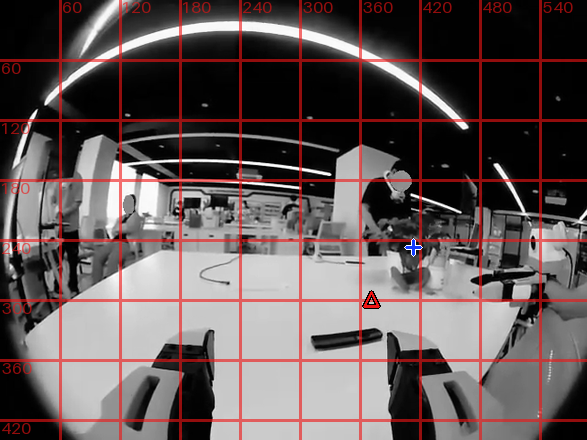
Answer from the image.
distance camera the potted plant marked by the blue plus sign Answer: About 70.4 cm
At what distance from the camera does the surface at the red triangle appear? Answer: About 57.6 cm
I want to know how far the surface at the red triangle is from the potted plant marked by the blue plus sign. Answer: About 30.7 cm
